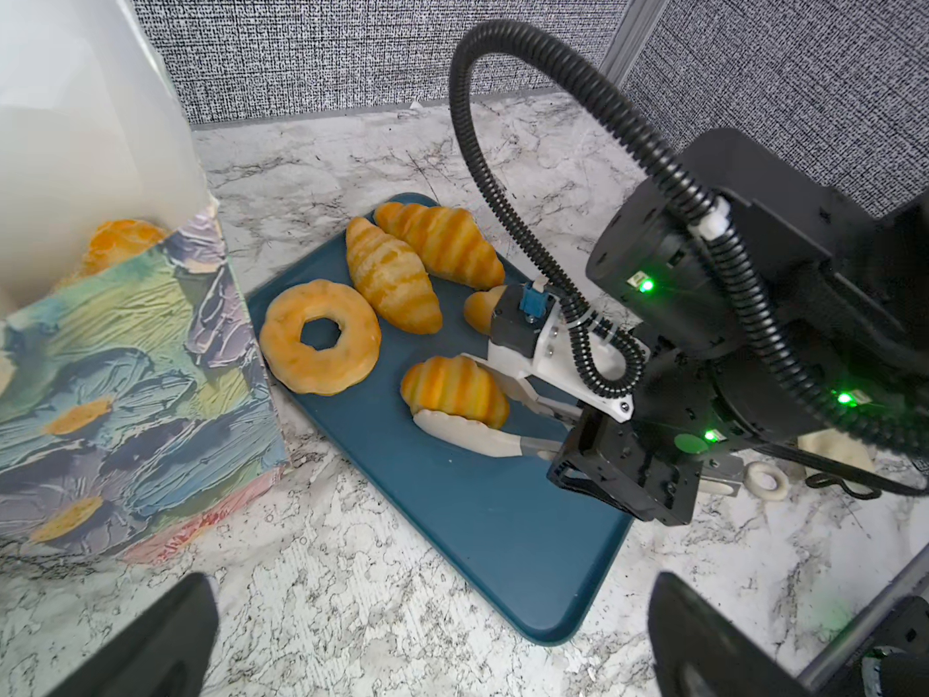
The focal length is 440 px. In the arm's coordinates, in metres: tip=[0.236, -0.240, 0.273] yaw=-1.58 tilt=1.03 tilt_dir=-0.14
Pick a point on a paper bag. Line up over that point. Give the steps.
Paper bag: pixel (84, 383)
Where the gripper would land: (342, 623)
Offset right in the picture ≈ -0.100 m
Offset up in the picture ≈ 0.057 m
Picture right, in the arm's axes = (cos(yaw), sin(yaw)) = (cos(-1.58), sin(-1.58)) = (-0.009, -1.000)
Picture up, in the arm's axes = (-sin(yaw), cos(yaw)) = (1.000, -0.009)
Move = offset right · picture right + offset up · picture up = -0.100 · (-0.009, -1.000) + 0.057 · (1.000, -0.009) = (0.058, 0.099) m
Goal = tip + move = (0.236, -0.240) + (0.058, 0.099) = (0.294, -0.141) m
Distance to move = √(0.058² + 0.099²) = 0.115 m
Lined up already (within 0.02 m)? 0.115 ≥ 0.02, so no
